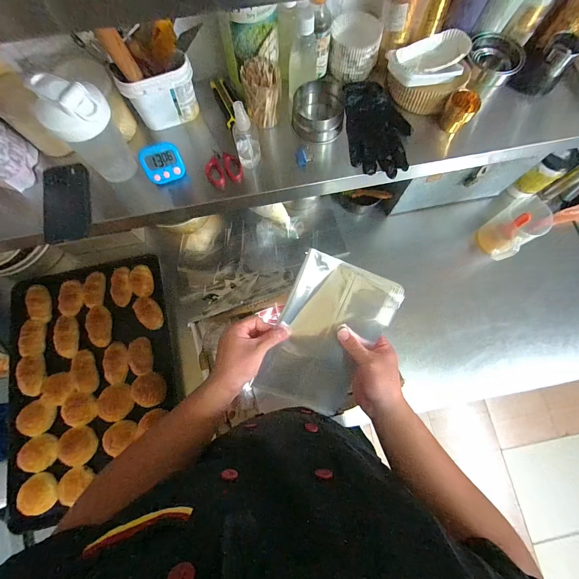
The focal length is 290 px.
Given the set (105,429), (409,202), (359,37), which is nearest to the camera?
(359,37)

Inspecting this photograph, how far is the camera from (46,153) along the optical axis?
0.545 meters

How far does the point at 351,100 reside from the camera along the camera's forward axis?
1.930 feet

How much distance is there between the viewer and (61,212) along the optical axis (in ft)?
1.809

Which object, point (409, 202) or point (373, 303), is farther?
point (409, 202)

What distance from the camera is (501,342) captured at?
0.778m

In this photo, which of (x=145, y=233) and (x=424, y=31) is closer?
(x=424, y=31)

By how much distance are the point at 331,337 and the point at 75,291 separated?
698mm

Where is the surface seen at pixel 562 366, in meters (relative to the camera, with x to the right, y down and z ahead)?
(0.715, 0.200, 0.764)

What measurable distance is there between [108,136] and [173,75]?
15.0 cm

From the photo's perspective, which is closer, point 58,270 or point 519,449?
point 58,270

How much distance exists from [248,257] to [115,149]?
396mm

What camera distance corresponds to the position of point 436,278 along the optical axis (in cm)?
82.5

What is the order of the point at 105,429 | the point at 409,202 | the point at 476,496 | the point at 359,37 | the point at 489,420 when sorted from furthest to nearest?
1. the point at 489,420
2. the point at 409,202
3. the point at 105,429
4. the point at 359,37
5. the point at 476,496

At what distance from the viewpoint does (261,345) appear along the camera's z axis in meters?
0.458

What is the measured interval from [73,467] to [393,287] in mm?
813

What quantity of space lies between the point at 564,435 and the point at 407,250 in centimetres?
145.0

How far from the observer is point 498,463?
4.501ft

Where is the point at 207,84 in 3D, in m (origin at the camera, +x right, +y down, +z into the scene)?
(-0.169, -0.423, 0.602)

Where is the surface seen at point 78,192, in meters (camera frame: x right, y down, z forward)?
(-0.391, -0.180, 0.542)

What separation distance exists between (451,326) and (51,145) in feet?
3.195

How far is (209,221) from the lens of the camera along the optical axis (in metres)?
0.881

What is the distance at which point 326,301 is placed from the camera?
1.521ft
